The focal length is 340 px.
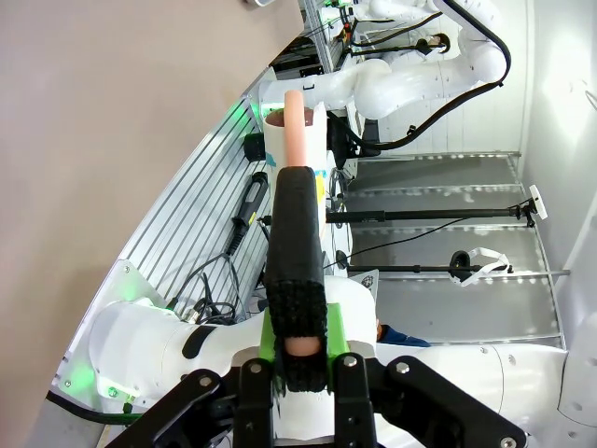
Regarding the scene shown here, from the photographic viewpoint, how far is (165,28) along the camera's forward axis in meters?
0.376

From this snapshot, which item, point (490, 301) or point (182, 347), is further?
point (490, 301)

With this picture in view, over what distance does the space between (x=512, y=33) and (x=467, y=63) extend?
3.198 m

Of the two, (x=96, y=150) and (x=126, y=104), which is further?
(x=126, y=104)

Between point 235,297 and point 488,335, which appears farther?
point 488,335

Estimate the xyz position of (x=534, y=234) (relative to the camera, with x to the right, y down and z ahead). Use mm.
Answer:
(2429, -65, 3014)

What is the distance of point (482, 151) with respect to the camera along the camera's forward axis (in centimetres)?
394.3

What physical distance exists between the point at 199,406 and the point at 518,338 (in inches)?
124.33

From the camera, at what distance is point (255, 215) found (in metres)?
0.898

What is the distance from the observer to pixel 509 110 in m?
3.361

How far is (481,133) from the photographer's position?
12.256ft

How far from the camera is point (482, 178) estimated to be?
371.6 cm

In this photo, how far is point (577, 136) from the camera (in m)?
2.097

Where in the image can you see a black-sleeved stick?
(294, 253)

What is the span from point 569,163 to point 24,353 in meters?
3.481

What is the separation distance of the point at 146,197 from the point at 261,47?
485 millimetres

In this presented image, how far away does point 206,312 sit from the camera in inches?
27.50

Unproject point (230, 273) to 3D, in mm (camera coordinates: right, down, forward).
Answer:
(-186, 80, 821)
